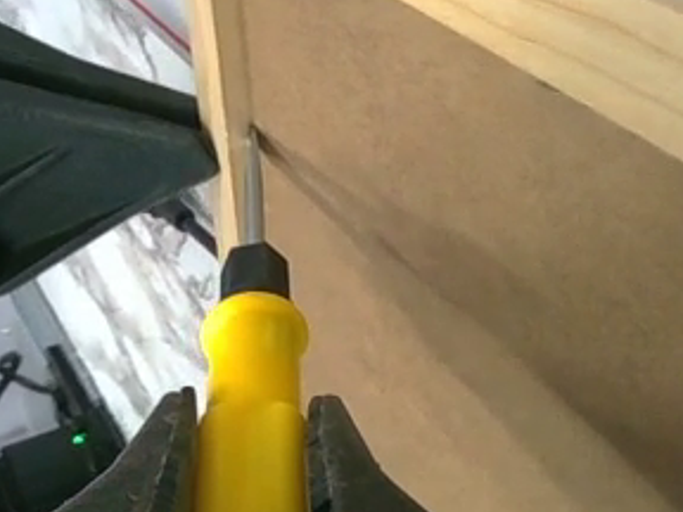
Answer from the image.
closest to lens, point (413, 413) or point (72, 93):
point (413, 413)
nearer to lens (point (77, 330) / point (582, 110)):
point (582, 110)
viewer distance to point (480, 496):
18.7 centimetres
point (598, 162) depth:
12.5 centimetres
est. distance point (480, 496) to point (77, 330):
48.2 centimetres
estimated 3D distance, point (72, 93) to point (598, 162):
15.1 centimetres
point (582, 110) → point (413, 413) length:
9.5 centimetres
